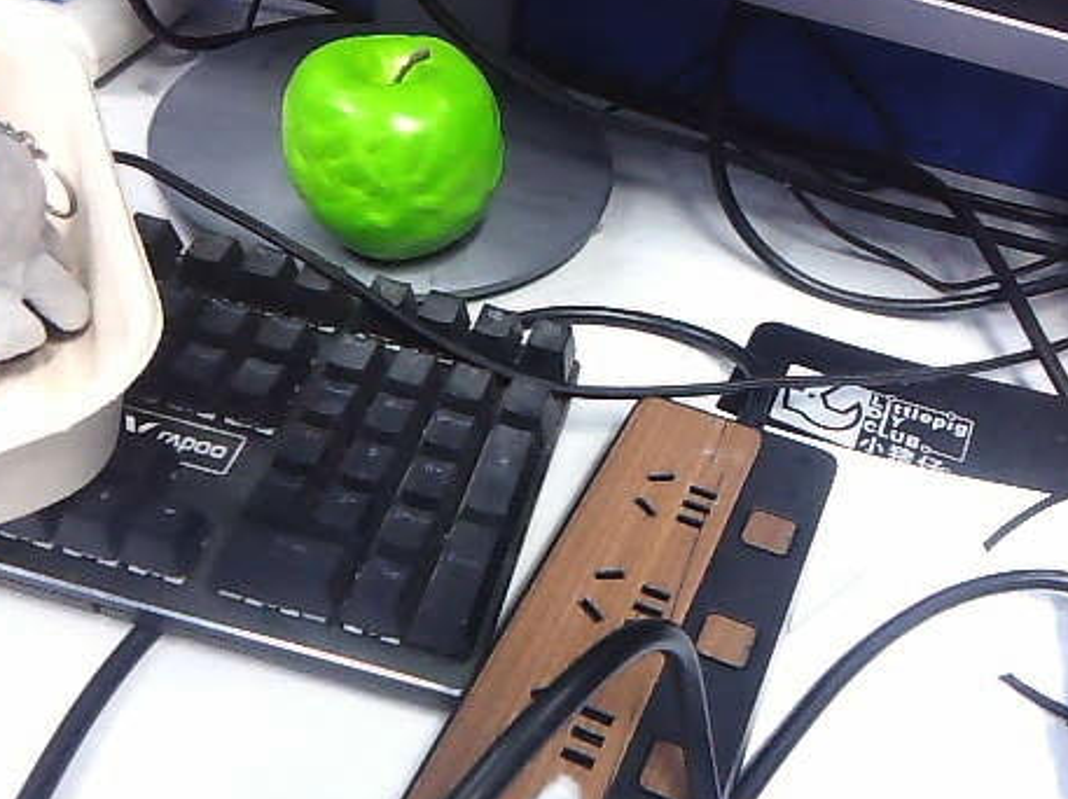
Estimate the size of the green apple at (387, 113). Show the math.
Actual size ≈ 7.9 cm
Edge pixels: (375, 35), (411, 254)
Size in the image = sqrt((411 - 375)^2 + (254 - 35)^2) = 222 px
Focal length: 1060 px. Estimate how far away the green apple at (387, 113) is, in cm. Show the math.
Depth = focal length * actual size / size in the image = 1060 * 7.9 / 222 = 37.7 cm
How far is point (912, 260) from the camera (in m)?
0.491
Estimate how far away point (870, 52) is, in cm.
52.0
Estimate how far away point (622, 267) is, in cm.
45.5
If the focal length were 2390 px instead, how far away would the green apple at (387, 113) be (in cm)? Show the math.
Depth = focal length * actual size / size in the image = 2390 * 7.9 / 222 = 85.0 cm
